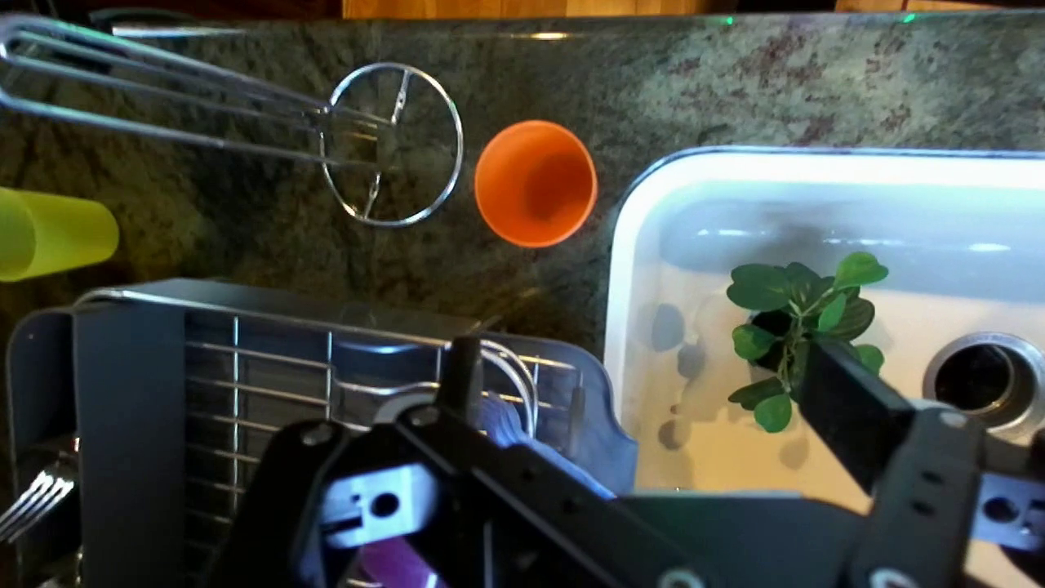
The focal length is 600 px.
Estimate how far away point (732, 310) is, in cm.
62.8
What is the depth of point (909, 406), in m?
0.126
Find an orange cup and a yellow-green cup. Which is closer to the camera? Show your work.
Orange cup: pixel (535, 184), depth ≈ 42.6 cm
Yellow-green cup: pixel (60, 233), depth ≈ 51.6 cm
Depths: 42.6 < 51.6
Closer: orange cup
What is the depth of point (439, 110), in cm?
46.5
